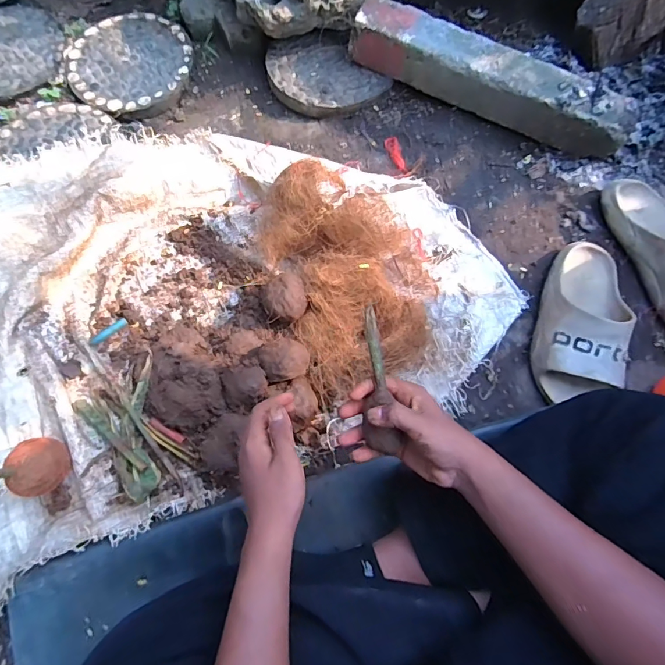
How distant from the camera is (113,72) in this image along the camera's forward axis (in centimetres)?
83.7

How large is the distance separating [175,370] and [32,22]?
0.82 m

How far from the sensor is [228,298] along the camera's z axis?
71.1cm

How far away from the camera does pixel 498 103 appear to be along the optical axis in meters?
0.79

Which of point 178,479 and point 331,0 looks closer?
point 178,479

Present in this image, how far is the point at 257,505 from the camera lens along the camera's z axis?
42.4cm

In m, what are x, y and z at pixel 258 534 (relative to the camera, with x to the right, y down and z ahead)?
(-0.069, 0.184, 0.410)

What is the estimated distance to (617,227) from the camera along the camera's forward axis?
75.5cm

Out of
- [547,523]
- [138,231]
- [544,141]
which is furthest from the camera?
[544,141]

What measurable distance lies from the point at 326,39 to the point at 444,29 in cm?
23.1

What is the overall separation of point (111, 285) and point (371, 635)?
0.60 m

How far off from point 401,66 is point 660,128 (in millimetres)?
487

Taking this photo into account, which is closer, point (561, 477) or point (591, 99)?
point (561, 477)

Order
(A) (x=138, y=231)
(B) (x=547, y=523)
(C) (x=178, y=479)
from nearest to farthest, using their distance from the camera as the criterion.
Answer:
(B) (x=547, y=523) → (C) (x=178, y=479) → (A) (x=138, y=231)

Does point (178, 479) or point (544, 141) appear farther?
point (544, 141)

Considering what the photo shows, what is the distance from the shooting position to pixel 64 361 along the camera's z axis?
2.146 ft

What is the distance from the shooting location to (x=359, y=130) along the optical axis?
0.83 m

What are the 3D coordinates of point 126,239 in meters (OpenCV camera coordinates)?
(-0.354, -0.160, 0.739)

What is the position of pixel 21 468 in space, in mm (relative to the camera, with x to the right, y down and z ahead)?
(-390, 169, 538)

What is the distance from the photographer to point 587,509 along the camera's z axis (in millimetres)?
433

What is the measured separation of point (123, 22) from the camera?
2.870ft

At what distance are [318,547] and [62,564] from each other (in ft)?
1.03

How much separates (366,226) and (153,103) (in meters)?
0.52
